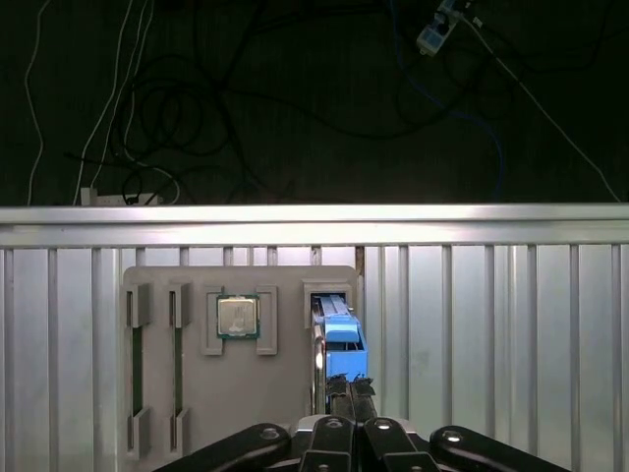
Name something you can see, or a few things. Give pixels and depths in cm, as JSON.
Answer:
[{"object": "table", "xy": [511, 335], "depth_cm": 35.6}, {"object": "disk", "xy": [341, 339], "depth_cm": 19.0}]

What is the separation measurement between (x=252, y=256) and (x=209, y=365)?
0.339 feet

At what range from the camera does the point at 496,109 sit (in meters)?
1.191

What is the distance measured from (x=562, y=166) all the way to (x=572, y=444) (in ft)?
3.554

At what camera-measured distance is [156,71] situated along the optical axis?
3.870 feet

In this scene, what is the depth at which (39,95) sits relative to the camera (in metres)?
1.188

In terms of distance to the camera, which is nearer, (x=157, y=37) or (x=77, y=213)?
(x=77, y=213)

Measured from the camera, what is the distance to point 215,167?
1.178 meters

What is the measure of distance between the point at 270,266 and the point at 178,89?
1034 mm

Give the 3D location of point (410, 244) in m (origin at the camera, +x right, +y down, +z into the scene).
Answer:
(0.088, 0.003, 0.355)

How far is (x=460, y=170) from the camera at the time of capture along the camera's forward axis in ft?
3.913

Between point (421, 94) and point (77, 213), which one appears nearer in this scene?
point (77, 213)

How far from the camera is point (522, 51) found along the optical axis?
1.188 metres

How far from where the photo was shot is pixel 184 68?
3.864 ft

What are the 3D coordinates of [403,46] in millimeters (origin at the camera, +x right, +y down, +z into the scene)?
(273, -593, 1181)

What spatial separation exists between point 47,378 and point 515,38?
141.6 cm

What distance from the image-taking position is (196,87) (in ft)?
3.864
